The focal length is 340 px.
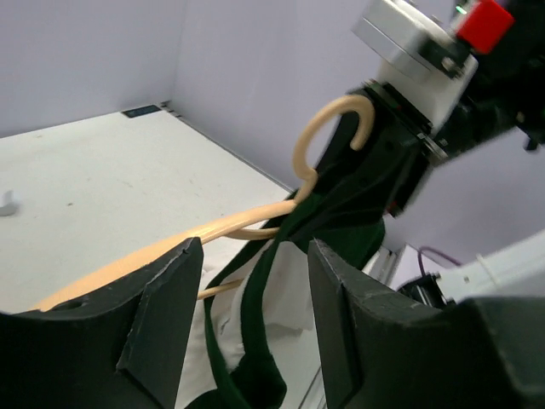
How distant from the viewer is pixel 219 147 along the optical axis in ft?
2.795

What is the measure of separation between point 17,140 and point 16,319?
756 mm

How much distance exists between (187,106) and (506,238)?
838 mm

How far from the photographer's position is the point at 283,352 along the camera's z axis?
49.3cm

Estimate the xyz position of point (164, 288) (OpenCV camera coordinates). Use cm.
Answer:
(-3.0, 2.4, 9.7)

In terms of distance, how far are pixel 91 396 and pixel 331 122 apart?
75.8 cm

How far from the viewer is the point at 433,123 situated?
0.211 m

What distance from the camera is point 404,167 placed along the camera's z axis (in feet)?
0.718

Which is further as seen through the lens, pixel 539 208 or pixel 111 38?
pixel 111 38

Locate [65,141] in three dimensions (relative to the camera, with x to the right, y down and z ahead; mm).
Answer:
(-412, -137, 680)

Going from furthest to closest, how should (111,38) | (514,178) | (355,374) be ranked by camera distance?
(111,38) → (514,178) → (355,374)

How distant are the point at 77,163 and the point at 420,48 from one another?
65.0 cm

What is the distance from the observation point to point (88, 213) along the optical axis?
1.855 feet

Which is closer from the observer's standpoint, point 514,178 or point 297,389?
point 297,389

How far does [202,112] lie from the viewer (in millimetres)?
929

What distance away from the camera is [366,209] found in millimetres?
253

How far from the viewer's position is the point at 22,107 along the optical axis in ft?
2.096
